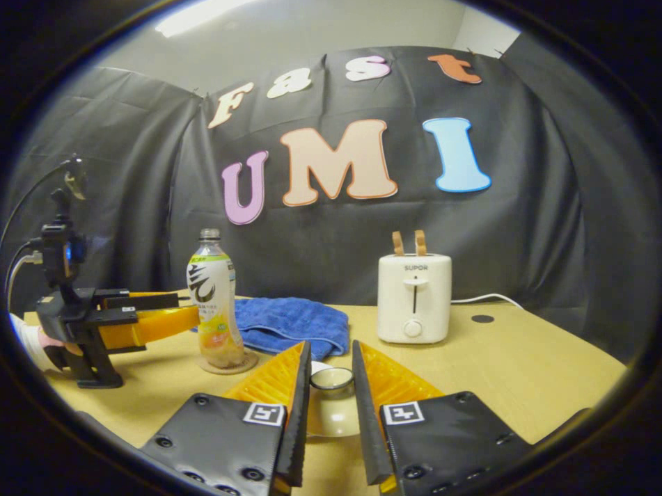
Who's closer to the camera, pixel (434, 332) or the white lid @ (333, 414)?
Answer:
The white lid @ (333, 414)
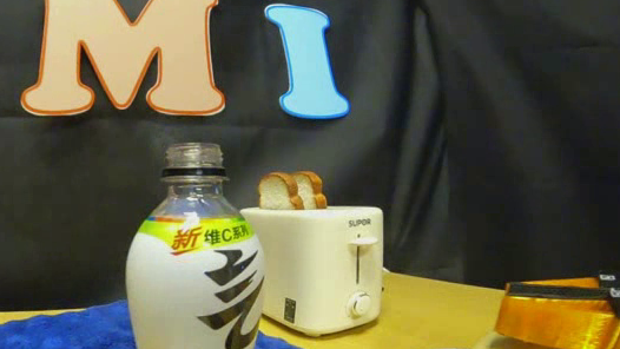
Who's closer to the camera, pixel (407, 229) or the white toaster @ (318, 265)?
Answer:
The white toaster @ (318, 265)
